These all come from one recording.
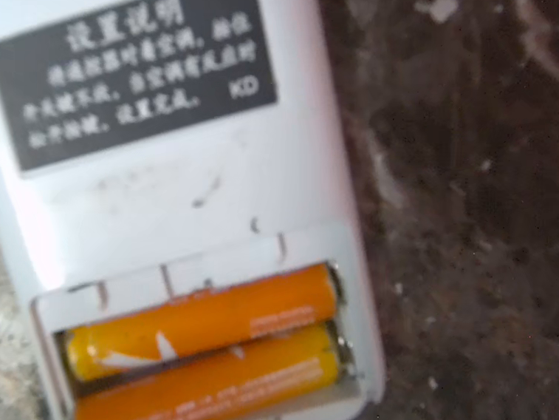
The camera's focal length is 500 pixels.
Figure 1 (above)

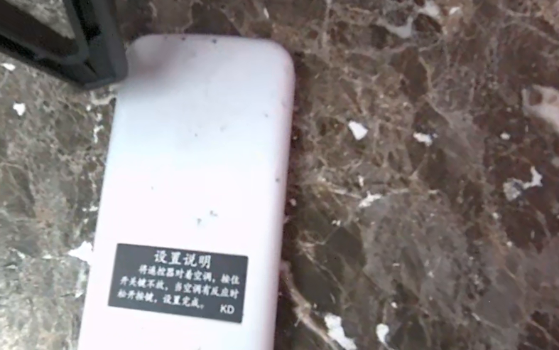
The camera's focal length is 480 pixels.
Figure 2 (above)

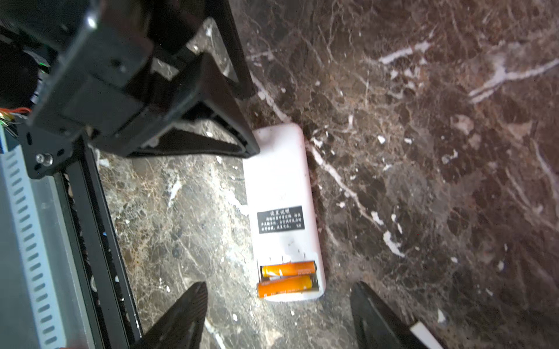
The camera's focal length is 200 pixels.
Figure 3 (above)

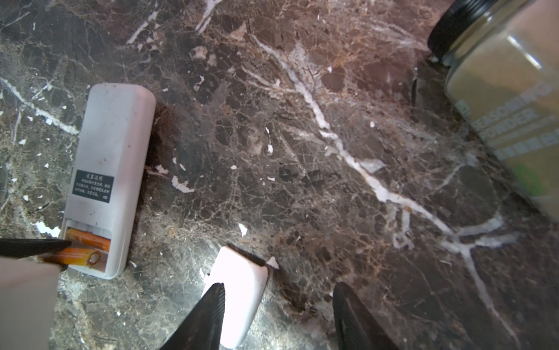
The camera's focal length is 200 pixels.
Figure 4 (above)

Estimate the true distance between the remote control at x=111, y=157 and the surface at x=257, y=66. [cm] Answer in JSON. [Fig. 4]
{"result_cm": 12}
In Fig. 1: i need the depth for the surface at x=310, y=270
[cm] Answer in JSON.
{"result_cm": 8}
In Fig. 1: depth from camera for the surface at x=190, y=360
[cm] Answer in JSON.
{"result_cm": 8}
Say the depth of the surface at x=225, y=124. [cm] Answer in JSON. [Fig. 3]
{"result_cm": 10}
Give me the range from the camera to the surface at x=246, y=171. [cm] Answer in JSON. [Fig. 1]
{"result_cm": 7}
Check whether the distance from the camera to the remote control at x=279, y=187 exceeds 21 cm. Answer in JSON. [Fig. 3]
{"result": false}
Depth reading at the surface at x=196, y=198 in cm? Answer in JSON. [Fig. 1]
{"result_cm": 7}
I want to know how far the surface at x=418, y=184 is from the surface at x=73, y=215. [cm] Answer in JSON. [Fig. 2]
{"result_cm": 11}
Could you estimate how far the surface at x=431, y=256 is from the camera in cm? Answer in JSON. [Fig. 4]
{"result_cm": 11}
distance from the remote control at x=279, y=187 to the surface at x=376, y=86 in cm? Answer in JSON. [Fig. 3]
{"result_cm": 11}
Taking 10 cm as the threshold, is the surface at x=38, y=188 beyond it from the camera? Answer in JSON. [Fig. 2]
{"result": true}
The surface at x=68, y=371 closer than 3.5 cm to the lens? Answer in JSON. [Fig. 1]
{"result": false}
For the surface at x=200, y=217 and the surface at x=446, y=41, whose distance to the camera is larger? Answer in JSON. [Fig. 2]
{"result": "surface at x=446, y=41"}
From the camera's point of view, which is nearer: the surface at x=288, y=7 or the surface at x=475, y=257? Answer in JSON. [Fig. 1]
{"result": "surface at x=288, y=7"}
